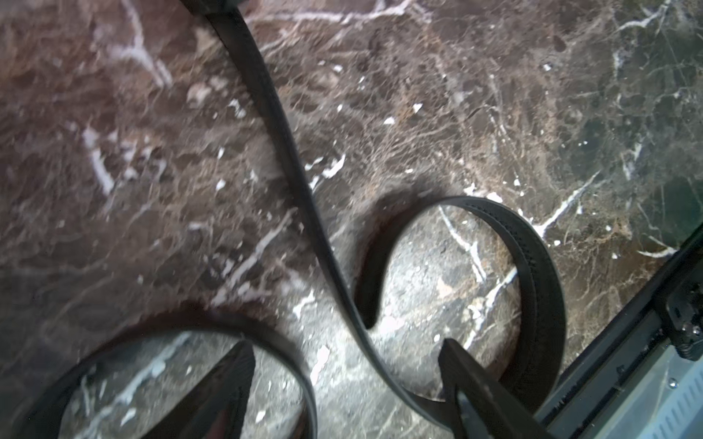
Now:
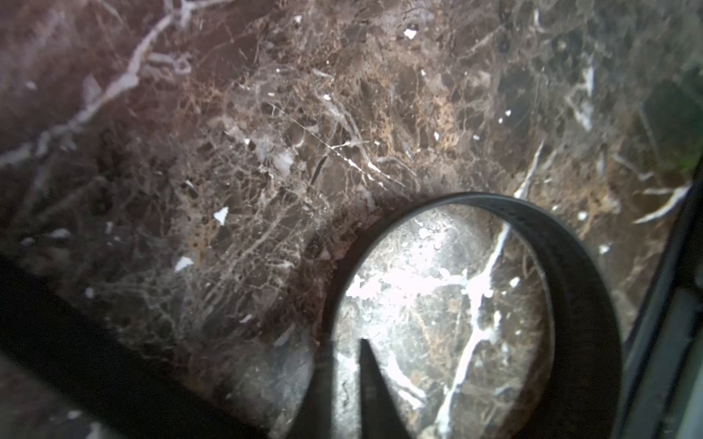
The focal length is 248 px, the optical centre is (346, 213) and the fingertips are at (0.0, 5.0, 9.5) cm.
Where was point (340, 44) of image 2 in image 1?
[508, 52]
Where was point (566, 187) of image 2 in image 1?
[604, 205]
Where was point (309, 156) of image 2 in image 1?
[472, 102]
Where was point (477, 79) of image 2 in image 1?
[574, 113]
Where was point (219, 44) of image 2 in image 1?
[449, 17]
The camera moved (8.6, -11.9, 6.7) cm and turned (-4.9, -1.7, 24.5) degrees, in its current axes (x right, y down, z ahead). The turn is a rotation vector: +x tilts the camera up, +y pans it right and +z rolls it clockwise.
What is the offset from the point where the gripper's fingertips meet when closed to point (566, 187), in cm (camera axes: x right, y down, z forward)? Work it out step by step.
In image 1: (604, 205)
Lens distortion: small
Without the rotation = (604, 205) rotated by (4.9, 1.7, -24.5) degrees = (594, 69)
Disparity in y = 69 - 187 = -118 px
Pixels from centre = 69 - 213 = -144 px
Depth = (focal length · move down - pixels from centre · move ahead) / disparity = (248 · (-11.9) - (-144) · 6.7) / (-118) = (-2951.2 - (-964.8)) / (-118) = -1986.4 / (-118) = 16.8 cm
Right of the camera = (x - centre x) · depth / focal length = (566 - 346) · 16.8 / 248 = 14.9 cm
Down from the camera = (y - centre y) · depth / focal length = (187 - 213) · 16.8 / 248 = -1.8 cm
From the fingertips = (right, down, depth) - fingertips = (14.9, -1.8, 16.8) - (0.0, 5.0, 9.5) = (14.9, -6.8, 7.3) cm
Between the fingers? no
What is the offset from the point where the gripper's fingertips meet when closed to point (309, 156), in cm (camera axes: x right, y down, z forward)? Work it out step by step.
In image 1: (472, 102)
Lens distortion: small
Without the rotation = (472, 102) rotated by (4.9, 1.7, -24.5) degrees = (422, 27)
Disparity in y = 27 - 156 = -129 px
Pixels from centre = 27 - 213 = -186 px
Depth = (focal length · move down - pixels from centre · move ahead) / disparity = (248 · (-11.9) - (-186) · 6.7) / (-129) = (-2951.2 - (-1246.2)) / (-129) = -1705 / (-129) = 13.2 cm
Right of the camera ≈ -1.9 cm
Down from the camera ≈ -2.9 cm
From the fingertips = (right, down, depth) - fingertips = (-1.9, -2.9, 13.2) - (0.0, 5.0, 9.5) = (-1.9, -7.9, 3.7) cm
Between the fingers? no
